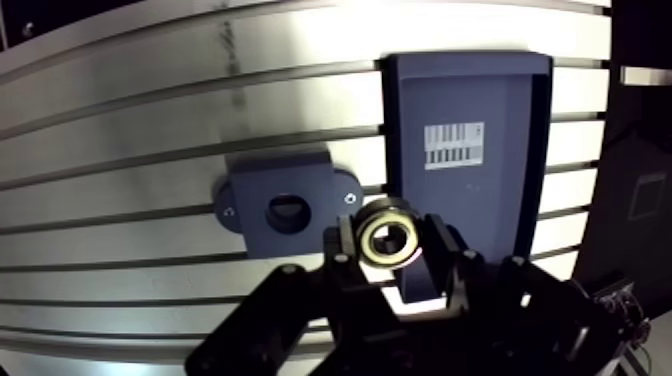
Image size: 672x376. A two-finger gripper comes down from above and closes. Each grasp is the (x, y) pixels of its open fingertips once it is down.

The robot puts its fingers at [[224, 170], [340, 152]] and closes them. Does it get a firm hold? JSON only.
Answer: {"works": true}

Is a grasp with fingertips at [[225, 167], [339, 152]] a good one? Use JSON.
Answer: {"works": true}

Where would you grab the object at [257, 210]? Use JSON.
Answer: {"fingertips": [[233, 208], [345, 196]]}

